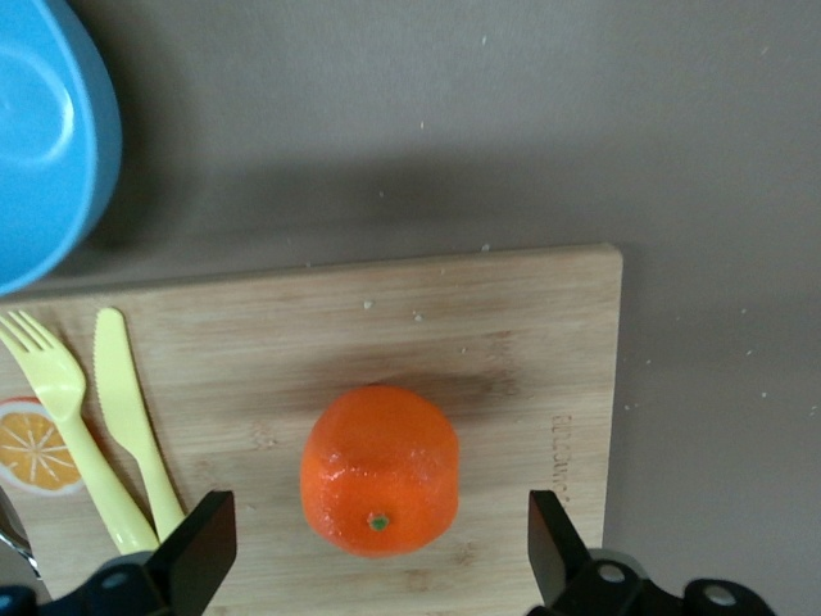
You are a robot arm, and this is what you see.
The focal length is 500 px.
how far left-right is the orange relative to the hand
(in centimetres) left: 0.3 cm
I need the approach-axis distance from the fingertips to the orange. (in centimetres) 3.1 cm
